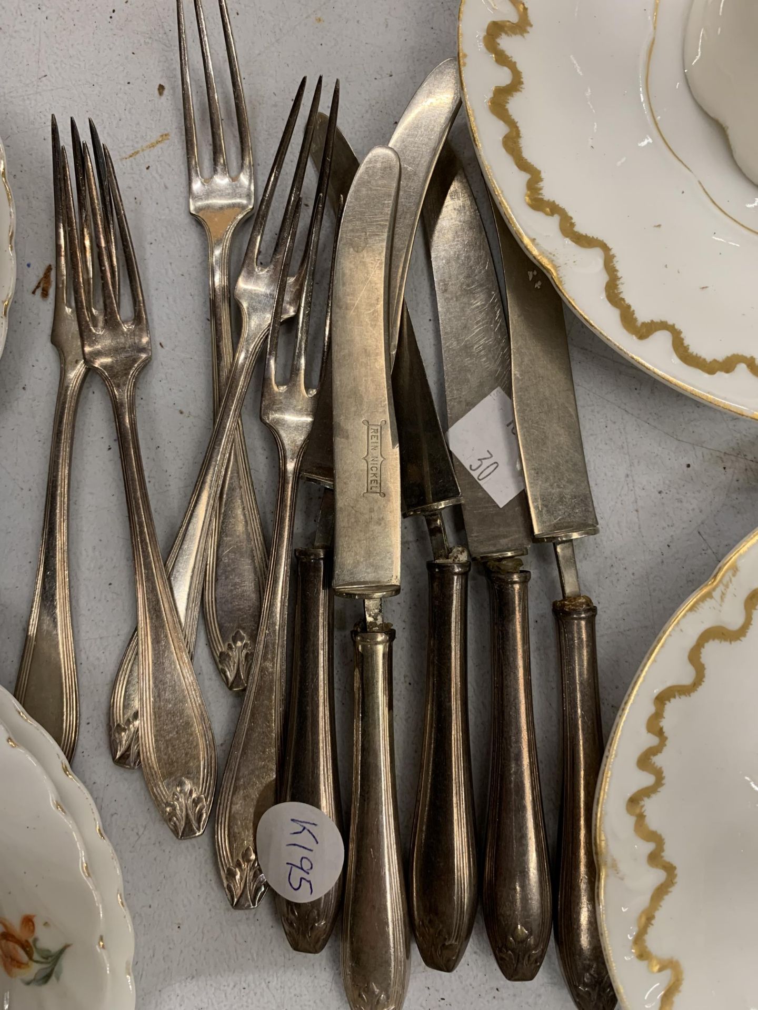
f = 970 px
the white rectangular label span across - 0.7 inches
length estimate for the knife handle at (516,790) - 3.9 inches
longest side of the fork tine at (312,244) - 3.1 inches
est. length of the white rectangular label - 1.1 inches
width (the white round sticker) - 0.9 inches
